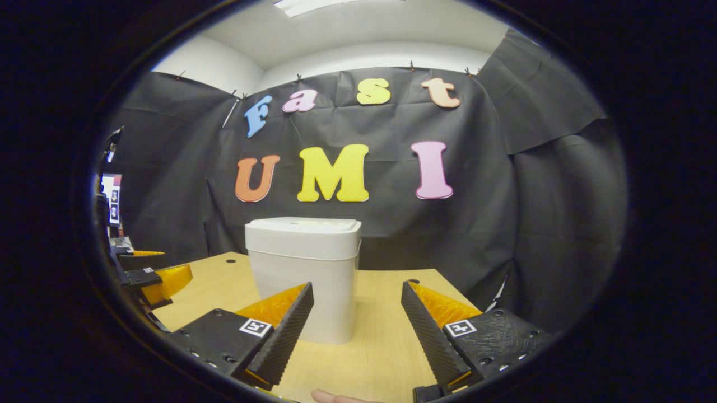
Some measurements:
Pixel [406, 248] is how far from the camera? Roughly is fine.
~79 cm
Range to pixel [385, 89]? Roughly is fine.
~83 cm
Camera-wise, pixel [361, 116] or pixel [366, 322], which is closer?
pixel [366, 322]
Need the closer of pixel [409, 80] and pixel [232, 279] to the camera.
pixel [232, 279]
